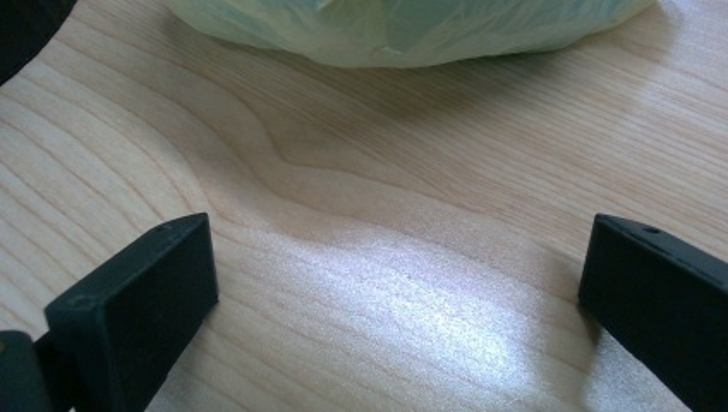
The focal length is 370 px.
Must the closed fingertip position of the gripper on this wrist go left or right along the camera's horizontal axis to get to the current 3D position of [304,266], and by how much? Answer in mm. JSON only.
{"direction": "left", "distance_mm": 25}

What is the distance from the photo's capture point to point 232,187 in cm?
11.3

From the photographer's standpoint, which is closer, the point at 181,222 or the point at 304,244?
the point at 181,222

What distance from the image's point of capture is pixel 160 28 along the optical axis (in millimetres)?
143

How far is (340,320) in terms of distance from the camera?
0.096 m

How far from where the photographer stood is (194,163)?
0.382 feet

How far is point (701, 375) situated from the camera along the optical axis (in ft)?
0.198

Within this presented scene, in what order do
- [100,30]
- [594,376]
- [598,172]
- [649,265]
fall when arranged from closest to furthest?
[649,265] → [594,376] → [598,172] → [100,30]

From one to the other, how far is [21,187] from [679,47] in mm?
229

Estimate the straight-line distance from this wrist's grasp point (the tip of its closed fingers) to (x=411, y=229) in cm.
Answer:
0.7

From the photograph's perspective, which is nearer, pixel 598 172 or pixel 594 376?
pixel 594 376

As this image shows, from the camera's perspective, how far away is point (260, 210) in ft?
0.360

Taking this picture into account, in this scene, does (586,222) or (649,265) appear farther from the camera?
(586,222)

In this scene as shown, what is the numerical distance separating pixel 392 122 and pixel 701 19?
130 millimetres

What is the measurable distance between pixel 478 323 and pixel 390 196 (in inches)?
1.67

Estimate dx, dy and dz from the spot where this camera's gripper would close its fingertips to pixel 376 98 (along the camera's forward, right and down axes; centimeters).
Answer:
(1.6, -0.4, -4.3)

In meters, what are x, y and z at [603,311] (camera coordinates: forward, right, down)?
(0.079, 0.051, 0.023)

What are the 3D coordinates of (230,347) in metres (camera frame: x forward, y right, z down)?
(0.093, -0.033, 0.036)

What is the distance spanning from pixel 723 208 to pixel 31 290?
197 millimetres

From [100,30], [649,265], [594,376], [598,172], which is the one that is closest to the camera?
[649,265]

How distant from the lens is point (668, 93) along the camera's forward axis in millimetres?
128

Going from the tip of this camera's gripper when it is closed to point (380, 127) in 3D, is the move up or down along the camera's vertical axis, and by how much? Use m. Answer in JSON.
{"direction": "up", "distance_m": 0.032}

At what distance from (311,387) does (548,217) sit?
80 mm

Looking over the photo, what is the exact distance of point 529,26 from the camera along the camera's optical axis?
9.3 cm

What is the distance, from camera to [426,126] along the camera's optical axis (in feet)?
0.403

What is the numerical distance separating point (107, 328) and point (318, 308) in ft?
0.167

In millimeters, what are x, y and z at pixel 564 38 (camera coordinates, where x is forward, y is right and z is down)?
(121, 66, -55)
